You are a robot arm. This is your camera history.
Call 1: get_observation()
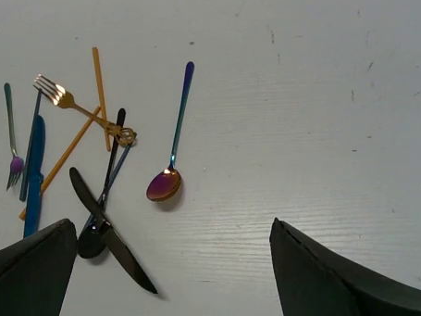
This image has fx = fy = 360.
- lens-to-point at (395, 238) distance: 34.7 centimeters
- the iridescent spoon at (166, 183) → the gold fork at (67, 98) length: 23.5 centimeters
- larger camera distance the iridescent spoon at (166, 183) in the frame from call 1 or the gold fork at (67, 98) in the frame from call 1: the gold fork
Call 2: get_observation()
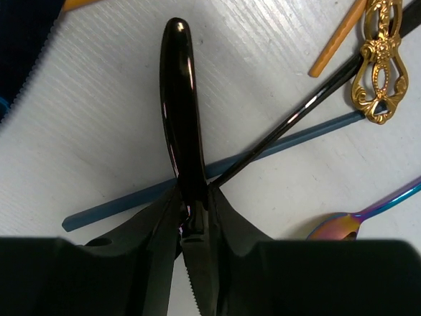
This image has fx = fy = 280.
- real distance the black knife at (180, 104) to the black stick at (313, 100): 6.4 centimeters
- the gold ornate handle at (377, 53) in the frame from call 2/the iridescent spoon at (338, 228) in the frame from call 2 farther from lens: the iridescent spoon
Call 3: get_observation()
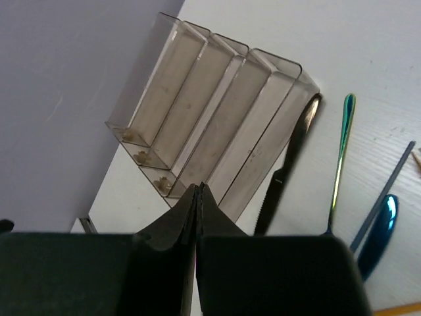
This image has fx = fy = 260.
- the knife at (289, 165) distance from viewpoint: 31.3 centimeters
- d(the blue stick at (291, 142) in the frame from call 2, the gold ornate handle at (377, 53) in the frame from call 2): 5.4 centimeters
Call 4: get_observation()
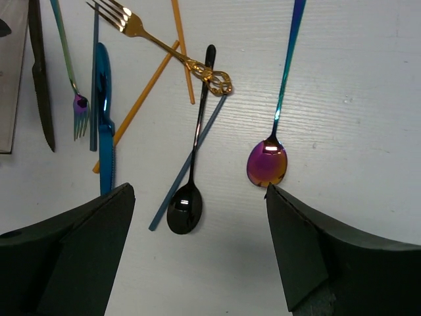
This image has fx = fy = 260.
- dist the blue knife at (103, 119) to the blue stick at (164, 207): 13.3 centimeters
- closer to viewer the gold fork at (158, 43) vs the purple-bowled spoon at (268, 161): the purple-bowled spoon
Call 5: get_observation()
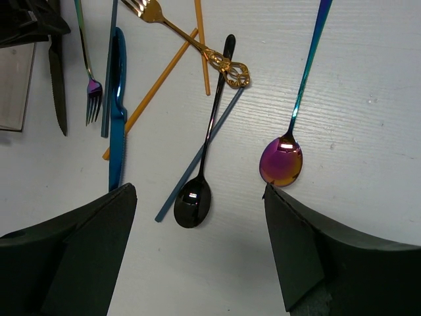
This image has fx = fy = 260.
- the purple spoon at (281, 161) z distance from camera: 23.9 centimeters
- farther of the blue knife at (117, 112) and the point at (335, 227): the blue knife at (117, 112)
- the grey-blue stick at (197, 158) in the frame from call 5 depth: 28.6 centimeters
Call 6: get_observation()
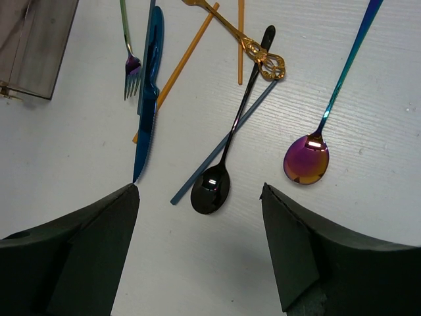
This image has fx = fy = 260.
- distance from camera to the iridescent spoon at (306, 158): 23.8 centimeters
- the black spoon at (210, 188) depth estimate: 26.6 centimeters
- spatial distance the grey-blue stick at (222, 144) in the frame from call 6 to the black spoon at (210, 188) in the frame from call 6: 5.1 centimeters
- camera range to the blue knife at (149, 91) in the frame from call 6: 31.0 centimeters
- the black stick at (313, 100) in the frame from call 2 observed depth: 13.6 centimeters
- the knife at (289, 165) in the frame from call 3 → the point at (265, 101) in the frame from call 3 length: 9.6 centimeters
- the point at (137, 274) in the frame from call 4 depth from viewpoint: 31.0 centimeters
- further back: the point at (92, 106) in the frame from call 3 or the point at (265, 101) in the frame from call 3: the point at (92, 106) in the frame from call 3
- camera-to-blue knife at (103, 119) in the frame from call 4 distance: 31.7 centimeters
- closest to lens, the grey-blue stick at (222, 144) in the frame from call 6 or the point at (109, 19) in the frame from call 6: the grey-blue stick at (222, 144) in the frame from call 6
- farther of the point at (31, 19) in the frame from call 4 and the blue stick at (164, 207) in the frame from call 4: the point at (31, 19) in the frame from call 4
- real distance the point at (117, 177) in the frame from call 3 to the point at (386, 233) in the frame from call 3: 49.4 centimeters
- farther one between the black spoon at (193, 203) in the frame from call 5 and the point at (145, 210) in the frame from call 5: the point at (145, 210) in the frame from call 5
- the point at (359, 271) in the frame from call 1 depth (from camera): 9.3 centimeters
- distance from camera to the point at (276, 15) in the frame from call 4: 27.1 centimeters
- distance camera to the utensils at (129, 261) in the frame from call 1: 39.4 centimeters
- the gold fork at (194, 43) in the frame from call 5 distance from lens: 28.5 centimeters
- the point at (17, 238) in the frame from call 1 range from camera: 45.8 centimeters
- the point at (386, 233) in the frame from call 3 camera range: 23.9 centimeters
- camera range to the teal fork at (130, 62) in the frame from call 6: 32.4 centimeters
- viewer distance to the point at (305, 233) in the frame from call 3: 28.9 centimeters
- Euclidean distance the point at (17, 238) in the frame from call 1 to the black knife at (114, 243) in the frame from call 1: 15.7 centimeters
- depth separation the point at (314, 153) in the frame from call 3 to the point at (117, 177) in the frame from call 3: 26.8 centimeters
